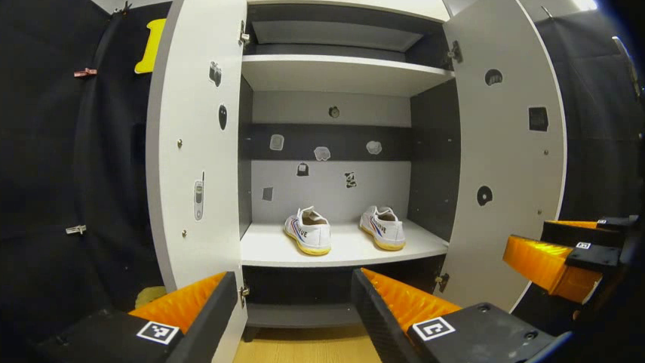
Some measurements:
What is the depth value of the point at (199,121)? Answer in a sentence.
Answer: That's 24.2 cm.
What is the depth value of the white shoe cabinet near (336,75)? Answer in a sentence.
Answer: That's 53.1 cm.
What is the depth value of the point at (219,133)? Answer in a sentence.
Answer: That's 31.6 cm.
